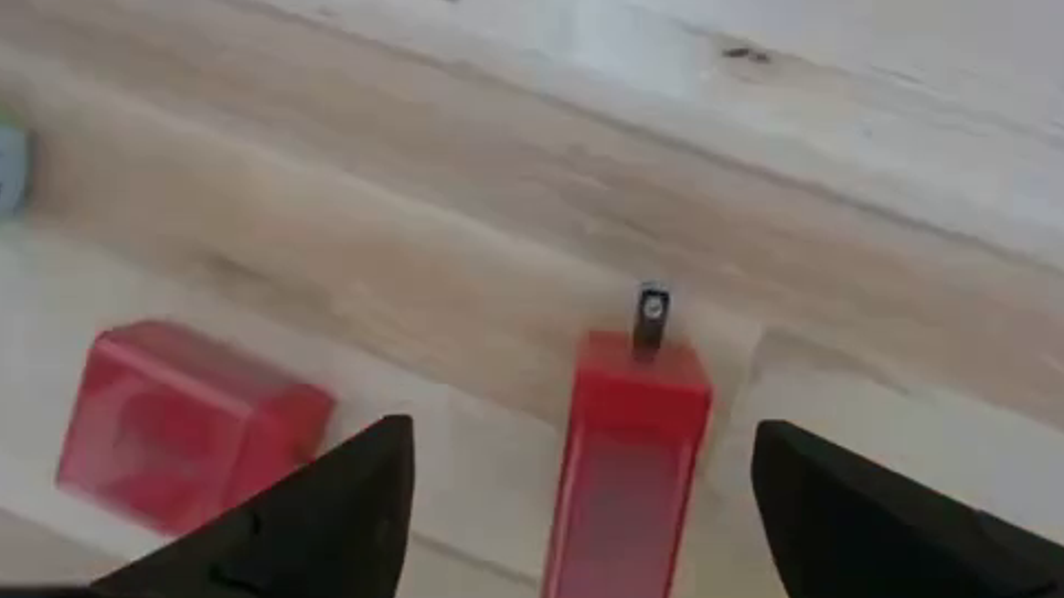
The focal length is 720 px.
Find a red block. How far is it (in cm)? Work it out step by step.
Location: (197, 424)
Endpoints: (150, 523), (227, 347)
Apparent size = √((227 − 150)² + (523 − 347)²) = 192 px
Physical size ≈ 4.9 cm
Depth = focal length × physical size ÷ apparent size = 720 × 4.9 ÷ 192 = 18.4 cm
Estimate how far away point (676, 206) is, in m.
0.178
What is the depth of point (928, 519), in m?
0.072
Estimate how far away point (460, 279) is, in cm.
18.9
